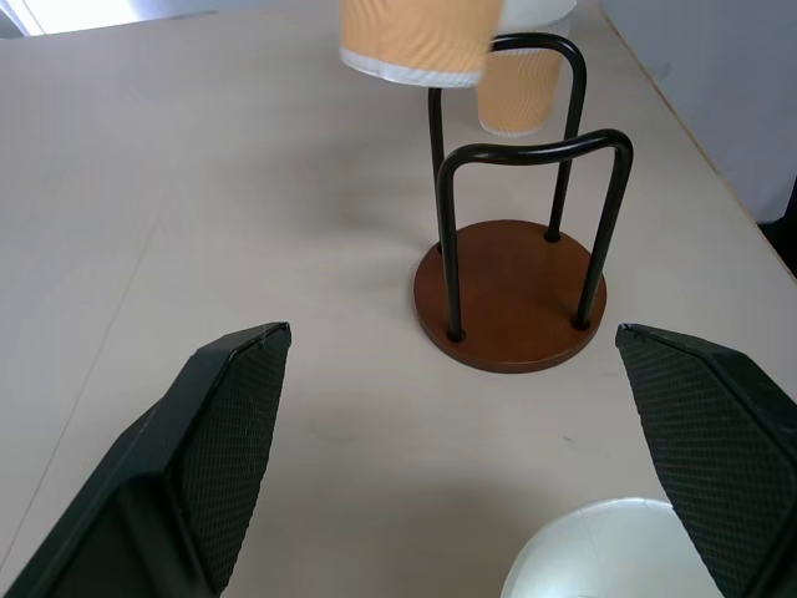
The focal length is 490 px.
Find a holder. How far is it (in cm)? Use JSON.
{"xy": [524, 268], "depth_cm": 27.1}
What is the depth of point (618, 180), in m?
0.174
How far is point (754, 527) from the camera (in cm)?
6.5
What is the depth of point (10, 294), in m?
0.328
